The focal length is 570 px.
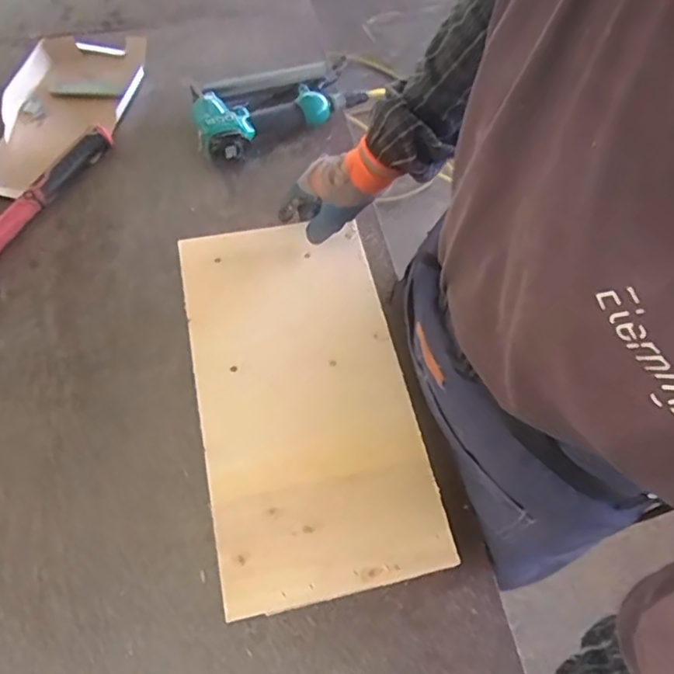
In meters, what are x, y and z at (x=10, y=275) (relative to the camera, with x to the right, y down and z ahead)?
(-0.413, -0.078, 0.717)

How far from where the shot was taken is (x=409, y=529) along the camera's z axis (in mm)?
564

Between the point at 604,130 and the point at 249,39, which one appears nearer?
the point at 604,130

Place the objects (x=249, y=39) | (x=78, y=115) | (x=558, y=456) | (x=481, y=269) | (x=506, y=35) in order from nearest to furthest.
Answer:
1. (x=506, y=35)
2. (x=481, y=269)
3. (x=558, y=456)
4. (x=78, y=115)
5. (x=249, y=39)

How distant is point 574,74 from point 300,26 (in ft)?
2.86

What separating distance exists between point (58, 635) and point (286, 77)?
807 mm

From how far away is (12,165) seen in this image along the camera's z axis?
0.81 metres

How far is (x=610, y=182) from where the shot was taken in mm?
254

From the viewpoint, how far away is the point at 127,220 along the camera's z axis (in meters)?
0.76

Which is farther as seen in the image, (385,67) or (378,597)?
(385,67)

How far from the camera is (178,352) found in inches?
26.22

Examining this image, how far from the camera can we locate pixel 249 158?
80.9 cm

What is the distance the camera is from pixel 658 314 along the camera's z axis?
0.832 feet

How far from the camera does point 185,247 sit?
2.329 ft

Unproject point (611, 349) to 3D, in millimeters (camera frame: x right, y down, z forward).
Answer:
(139, 6, 286)

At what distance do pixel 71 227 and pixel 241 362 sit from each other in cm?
32.2

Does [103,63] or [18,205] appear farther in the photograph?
[103,63]

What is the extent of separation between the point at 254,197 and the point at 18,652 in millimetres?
585

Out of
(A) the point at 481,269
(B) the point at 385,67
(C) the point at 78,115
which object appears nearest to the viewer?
(A) the point at 481,269

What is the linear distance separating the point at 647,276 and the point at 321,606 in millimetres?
439

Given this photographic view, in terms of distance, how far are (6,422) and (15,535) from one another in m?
0.12

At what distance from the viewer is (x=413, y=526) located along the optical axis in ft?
1.85

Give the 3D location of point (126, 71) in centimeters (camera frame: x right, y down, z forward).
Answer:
(-32.9, -41.4, 88.6)
